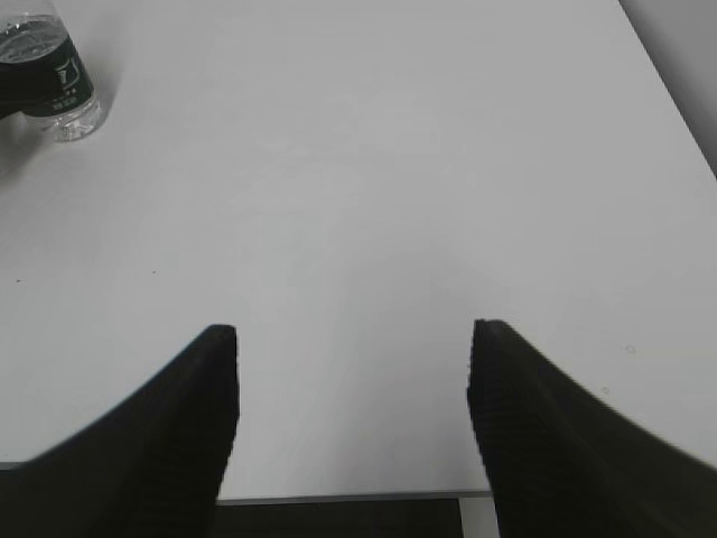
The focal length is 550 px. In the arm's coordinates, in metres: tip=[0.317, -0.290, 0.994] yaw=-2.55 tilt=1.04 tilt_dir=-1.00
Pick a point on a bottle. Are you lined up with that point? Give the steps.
Bottle: pixel (34, 34)
Where the gripper would land if lowered vertically: (337, 529)
Offset right in the picture: about -0.227 m
Offset up in the picture: about 0.324 m
Picture right, in the arm's axes = (cos(yaw), sin(yaw)) = (cos(-2.55), sin(-2.55)) = (-0.830, -0.558)
Picture up, in the arm's axes = (-sin(yaw), cos(yaw)) = (0.558, -0.830)
Move = offset right * picture right + offset up * picture up = -0.227 * (-0.830, -0.558) + 0.324 * (0.558, -0.830) = (0.369, -0.142) m
New position = tip + move = (0.317, -0.290) + (0.369, -0.142) = (0.686, -0.432) m
Distance to move = sqrt(0.369^2 + (-0.142)^2) = 0.395 m
Lined up (within 0.02 m)? 0.395 >= 0.02, so no
